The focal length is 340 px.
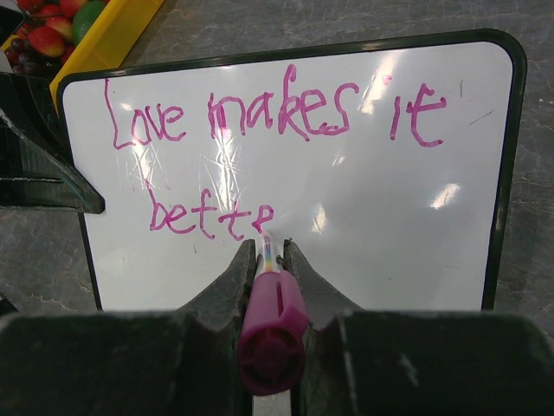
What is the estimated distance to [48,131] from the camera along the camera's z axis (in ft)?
0.876

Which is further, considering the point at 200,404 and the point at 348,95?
the point at 348,95

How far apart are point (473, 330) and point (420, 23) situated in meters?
0.397

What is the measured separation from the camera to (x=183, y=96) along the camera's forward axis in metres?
0.217

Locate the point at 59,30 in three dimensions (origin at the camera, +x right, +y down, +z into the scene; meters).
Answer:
(-0.297, -0.244, 0.459)

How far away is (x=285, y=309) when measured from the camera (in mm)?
77

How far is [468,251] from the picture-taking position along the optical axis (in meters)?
0.182

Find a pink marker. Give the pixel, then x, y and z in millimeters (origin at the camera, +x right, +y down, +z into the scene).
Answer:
[273,321], at (-1, 24, 72)

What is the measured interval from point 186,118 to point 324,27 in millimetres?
254

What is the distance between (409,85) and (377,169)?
4.6cm

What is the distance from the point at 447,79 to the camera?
16.7 cm

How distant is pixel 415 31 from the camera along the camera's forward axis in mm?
347

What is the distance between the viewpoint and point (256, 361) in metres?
0.071

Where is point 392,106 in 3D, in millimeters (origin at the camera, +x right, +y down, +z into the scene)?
(62, -54, 178)

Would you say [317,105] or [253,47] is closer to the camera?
[317,105]

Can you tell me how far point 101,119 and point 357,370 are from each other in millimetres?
263

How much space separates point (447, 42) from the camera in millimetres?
163

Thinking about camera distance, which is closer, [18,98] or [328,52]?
[328,52]
